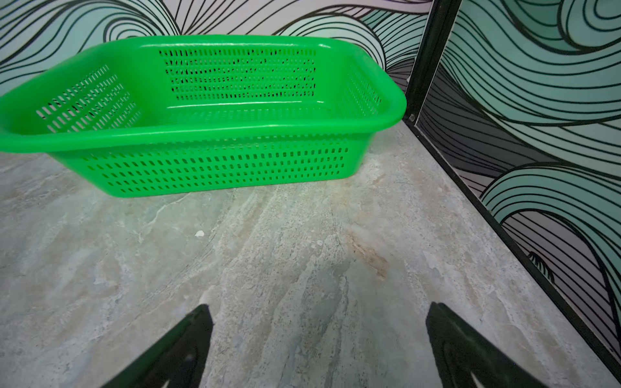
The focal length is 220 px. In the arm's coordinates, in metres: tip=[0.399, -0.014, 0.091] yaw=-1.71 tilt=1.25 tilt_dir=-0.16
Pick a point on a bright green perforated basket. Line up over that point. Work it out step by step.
Bright green perforated basket: at (162, 115)
Where the gripper would land: (309, 359)
Offset right in the picture ≈ -0.247 m
Offset up in the picture ≈ 0.307 m
Picture right, in the arm's axes = (cos(yaw), sin(yaw)) = (cos(-1.71), sin(-1.71)) = (-0.139, -0.990)
Picture up, in the arm's axes = (-sin(yaw), cos(yaw)) = (0.990, -0.139)
Move = offset right × picture right + offset up × picture up = -0.247 × (-0.139, -0.990) + 0.307 × (0.990, -0.139) = (0.338, 0.202) m
New position = tip + move = (0.399, -0.014) + (0.338, 0.202) = (0.737, 0.188) m
Distance to move = √(0.338² + 0.202²) = 0.394 m
Lined up before the move (within 0.02 m)? 0.394 ≥ 0.02, so no
